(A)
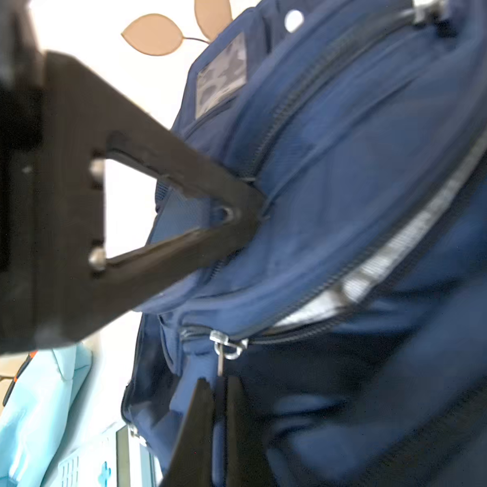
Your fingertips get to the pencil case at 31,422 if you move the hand ten inches to the left, eleven inches down and six inches forward.
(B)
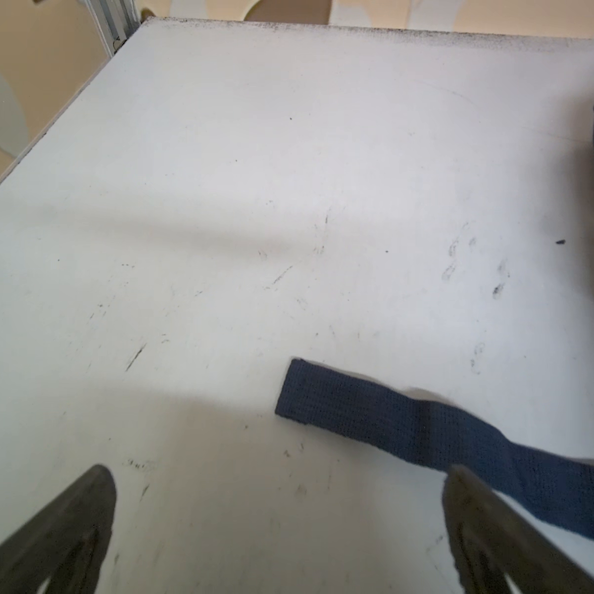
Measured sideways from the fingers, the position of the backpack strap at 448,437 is three inches to the right.
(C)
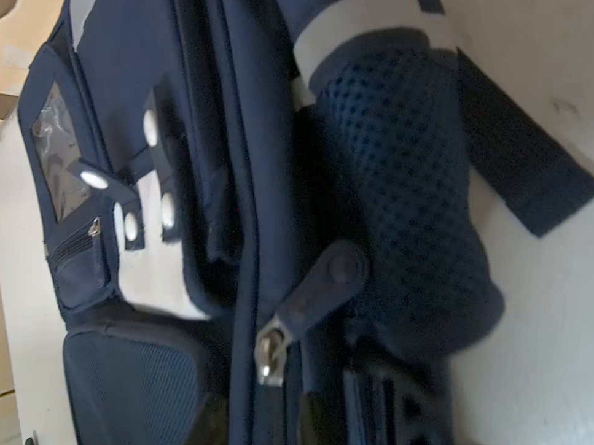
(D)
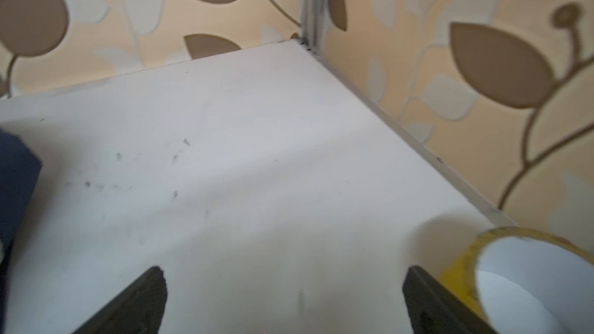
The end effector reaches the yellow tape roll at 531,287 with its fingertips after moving seven inches to the right, three inches down and two inches forward.
